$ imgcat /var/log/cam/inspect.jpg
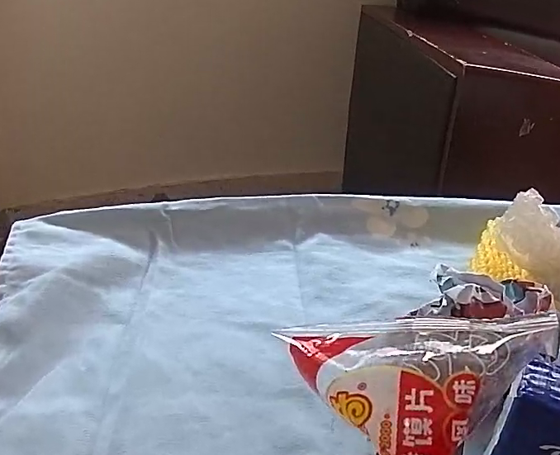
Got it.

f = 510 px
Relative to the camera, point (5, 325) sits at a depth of 23.7 cm.
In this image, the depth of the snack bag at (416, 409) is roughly 10.0 cm.
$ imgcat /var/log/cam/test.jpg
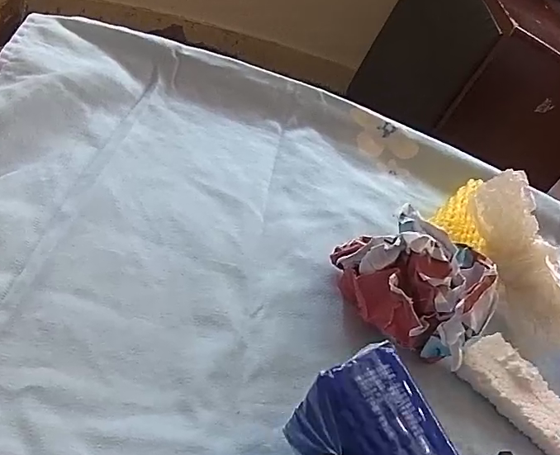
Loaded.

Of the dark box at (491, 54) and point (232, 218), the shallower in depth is point (232, 218).
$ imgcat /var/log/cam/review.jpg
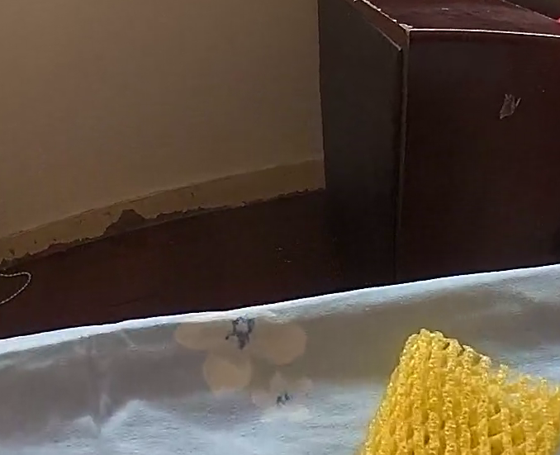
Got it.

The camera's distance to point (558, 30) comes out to 38.7 cm.
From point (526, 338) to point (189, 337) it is 12.9 cm.
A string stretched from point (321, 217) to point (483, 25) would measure 79.7 cm.
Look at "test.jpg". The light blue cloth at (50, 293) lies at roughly 19.2 cm from the camera.
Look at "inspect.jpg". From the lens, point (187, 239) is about 30.9 cm away.
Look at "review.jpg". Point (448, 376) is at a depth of 15.0 cm.
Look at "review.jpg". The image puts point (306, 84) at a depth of 110.6 cm.
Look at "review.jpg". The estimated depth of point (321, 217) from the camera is 116.3 cm.
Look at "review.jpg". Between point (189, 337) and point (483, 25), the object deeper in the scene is point (483, 25).
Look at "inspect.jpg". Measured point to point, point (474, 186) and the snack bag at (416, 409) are 52.1 cm apart.
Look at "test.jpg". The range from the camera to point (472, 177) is 32.5 cm.
